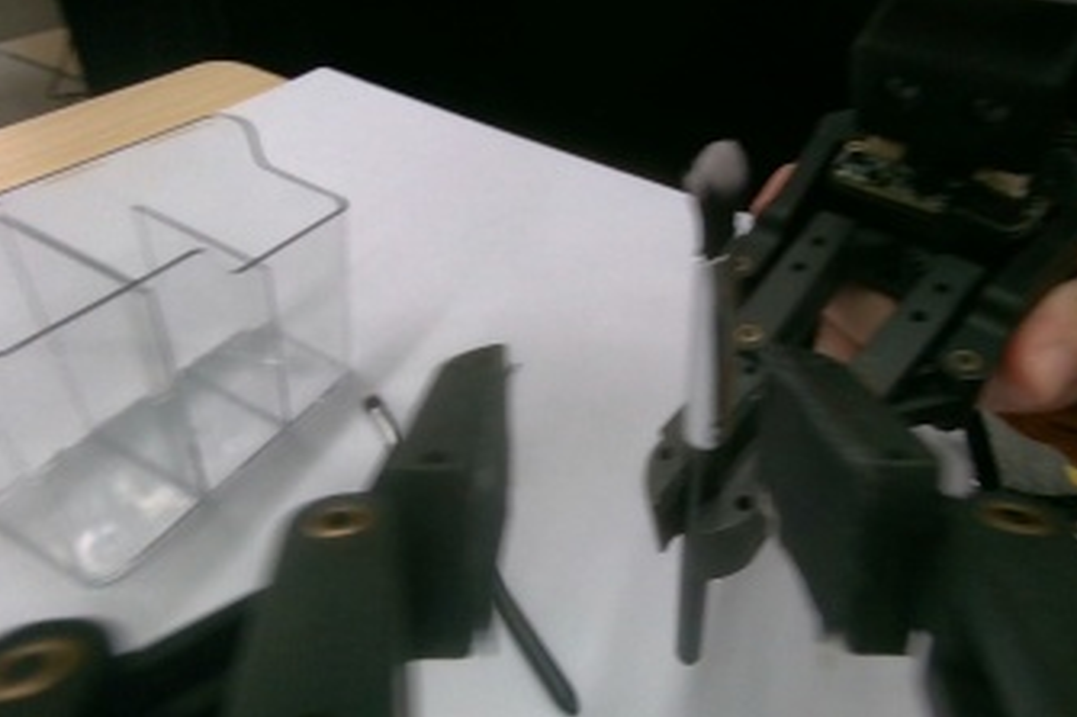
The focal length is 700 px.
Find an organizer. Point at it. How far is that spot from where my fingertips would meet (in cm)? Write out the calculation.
Where the fingertips would meet: pixel (629, 403), depth ≈ 11.4 cm
Organizer: pixel (117, 303), depth ≈ 17.9 cm
Forward = object depth - fingertip depth = 17.9 - 11.4 = 6.5 cm
Right of the fingertips ≈ -12.6 cm
Down from the fingertips ≈ -2.1 cm
Distance = √(forward² + right² + down²) = √(6.5² + (-12.6)² + (-2.1)²) = 14.3 cm
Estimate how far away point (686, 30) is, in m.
0.819
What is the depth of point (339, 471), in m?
0.270
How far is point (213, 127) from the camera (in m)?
0.251
